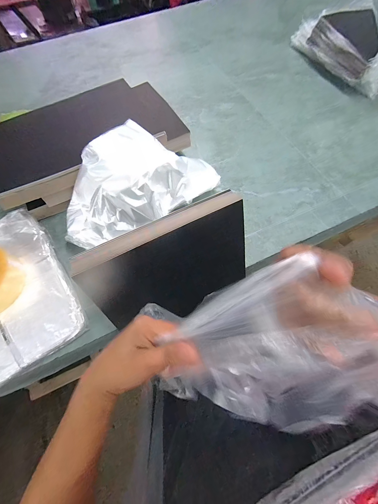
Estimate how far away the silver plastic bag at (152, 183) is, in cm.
45.2
